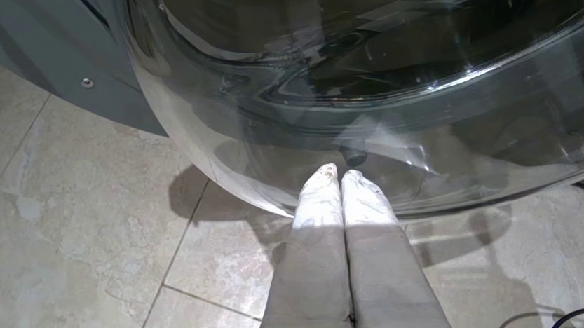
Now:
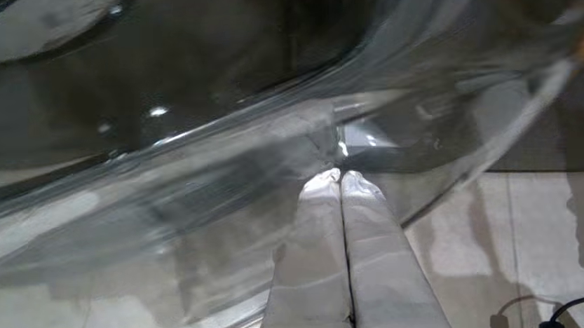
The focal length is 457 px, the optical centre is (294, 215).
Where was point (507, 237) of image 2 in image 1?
[516, 246]
